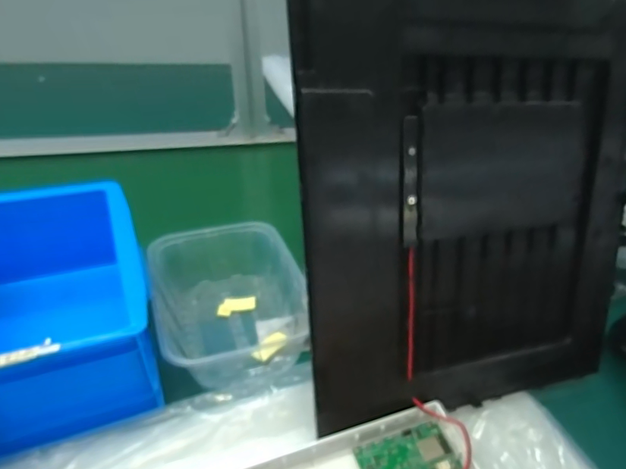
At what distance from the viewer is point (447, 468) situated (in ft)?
0.933

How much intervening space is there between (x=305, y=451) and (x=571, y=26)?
307 millimetres

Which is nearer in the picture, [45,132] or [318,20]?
[318,20]

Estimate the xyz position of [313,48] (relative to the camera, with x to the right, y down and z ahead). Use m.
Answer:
(0.003, -0.090, 0.248)

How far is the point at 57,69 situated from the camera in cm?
146.3

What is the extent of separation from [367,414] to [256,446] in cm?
8.2

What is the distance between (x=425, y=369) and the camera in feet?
1.026

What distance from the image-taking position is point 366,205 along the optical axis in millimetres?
273

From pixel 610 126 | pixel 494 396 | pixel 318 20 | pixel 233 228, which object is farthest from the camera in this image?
pixel 233 228

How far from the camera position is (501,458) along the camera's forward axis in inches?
11.71

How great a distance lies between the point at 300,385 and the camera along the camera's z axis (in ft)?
1.089

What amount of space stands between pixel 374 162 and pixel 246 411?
18.8 cm

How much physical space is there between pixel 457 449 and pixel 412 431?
3.4 centimetres

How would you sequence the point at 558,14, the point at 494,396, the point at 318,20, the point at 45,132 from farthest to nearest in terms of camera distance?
the point at 45,132 → the point at 494,396 → the point at 558,14 → the point at 318,20

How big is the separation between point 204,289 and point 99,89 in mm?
1250

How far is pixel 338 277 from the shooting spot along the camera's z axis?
27.4 cm

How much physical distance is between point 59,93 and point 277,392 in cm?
140.7

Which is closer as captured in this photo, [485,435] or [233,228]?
[485,435]

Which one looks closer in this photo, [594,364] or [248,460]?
[248,460]

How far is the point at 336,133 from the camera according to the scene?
26.0 centimetres

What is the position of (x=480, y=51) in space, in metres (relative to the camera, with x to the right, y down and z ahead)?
(0.097, -0.103, 0.272)

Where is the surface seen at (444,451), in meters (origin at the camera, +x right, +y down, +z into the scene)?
(0.089, 0.148, 0.297)

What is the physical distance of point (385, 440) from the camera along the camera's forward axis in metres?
0.308
